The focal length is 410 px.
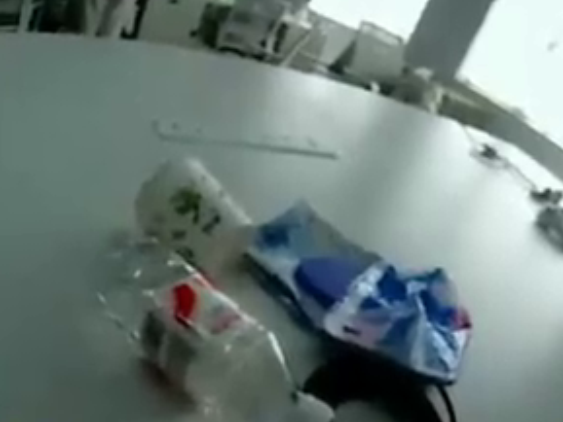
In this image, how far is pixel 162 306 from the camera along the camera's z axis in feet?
0.702

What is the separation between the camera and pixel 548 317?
46.5cm

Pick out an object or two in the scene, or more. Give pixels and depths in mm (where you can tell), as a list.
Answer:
- blue plastic packet (359, 294): 342 mm
- long thin strip (248, 142): 590 mm
- white paper cup (189, 201): 307 mm
- clear plastic bottle (203, 335)

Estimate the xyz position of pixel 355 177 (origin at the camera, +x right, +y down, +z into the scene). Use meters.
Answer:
(0.111, -0.051, 0.615)

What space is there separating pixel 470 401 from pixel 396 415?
3.32 inches

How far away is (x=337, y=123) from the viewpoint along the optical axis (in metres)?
0.841

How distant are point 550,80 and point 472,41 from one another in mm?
708

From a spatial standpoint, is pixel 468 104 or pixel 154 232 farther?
pixel 468 104

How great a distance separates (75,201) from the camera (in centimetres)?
34.7

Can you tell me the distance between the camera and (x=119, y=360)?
23.0 centimetres

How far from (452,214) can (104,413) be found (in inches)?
23.49

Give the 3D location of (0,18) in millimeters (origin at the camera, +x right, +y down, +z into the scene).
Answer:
(-1821, -1309, 2010)

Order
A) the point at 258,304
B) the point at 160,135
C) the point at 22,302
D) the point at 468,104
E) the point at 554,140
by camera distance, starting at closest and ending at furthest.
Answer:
the point at 22,302 < the point at 258,304 < the point at 160,135 < the point at 554,140 < the point at 468,104

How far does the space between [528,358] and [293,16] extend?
11.567ft

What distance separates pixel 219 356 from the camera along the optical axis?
20.4 centimetres

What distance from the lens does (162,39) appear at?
9.666ft

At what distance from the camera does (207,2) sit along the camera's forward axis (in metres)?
3.007

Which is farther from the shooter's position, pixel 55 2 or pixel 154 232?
pixel 55 2
